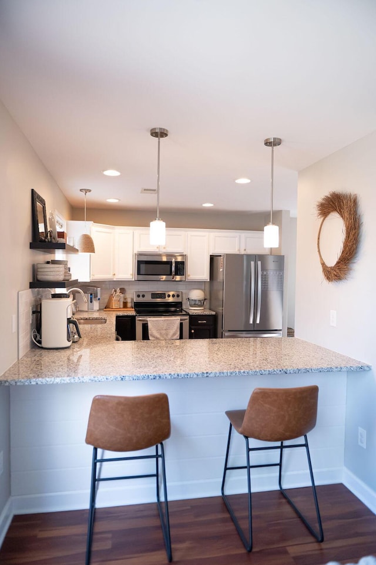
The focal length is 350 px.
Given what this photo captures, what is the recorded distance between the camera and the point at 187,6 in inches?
46.8

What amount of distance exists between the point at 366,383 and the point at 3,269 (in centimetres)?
227

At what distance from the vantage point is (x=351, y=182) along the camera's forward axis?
2.36m

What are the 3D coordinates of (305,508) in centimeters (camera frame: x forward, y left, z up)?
(219, -73, -140)

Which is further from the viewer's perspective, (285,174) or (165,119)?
(285,174)

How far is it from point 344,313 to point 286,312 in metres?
2.39

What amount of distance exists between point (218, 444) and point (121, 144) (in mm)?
2132

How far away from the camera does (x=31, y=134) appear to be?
2.26 meters

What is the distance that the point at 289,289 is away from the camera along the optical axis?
18.1 feet

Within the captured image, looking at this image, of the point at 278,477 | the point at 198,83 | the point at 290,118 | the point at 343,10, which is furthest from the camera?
the point at 278,477

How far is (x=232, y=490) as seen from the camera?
2.33 meters

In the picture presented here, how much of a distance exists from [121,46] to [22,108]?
0.83m

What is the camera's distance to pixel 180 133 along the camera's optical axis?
2.25 meters

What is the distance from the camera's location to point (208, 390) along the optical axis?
7.47ft

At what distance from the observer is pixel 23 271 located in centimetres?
225

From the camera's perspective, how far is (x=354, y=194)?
2330 millimetres

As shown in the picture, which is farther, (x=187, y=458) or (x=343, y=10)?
(x=187, y=458)

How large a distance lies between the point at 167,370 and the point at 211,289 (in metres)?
3.19

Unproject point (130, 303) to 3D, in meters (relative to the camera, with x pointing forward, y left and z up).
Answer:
(5.15, 0.83, -0.30)

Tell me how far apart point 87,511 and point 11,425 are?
693 mm

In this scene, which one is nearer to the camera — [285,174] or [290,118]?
[290,118]

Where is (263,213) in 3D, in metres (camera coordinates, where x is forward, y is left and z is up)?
(5.29, -1.13, 1.03)

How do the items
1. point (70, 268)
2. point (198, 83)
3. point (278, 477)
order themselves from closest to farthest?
1. point (198, 83)
2. point (278, 477)
3. point (70, 268)
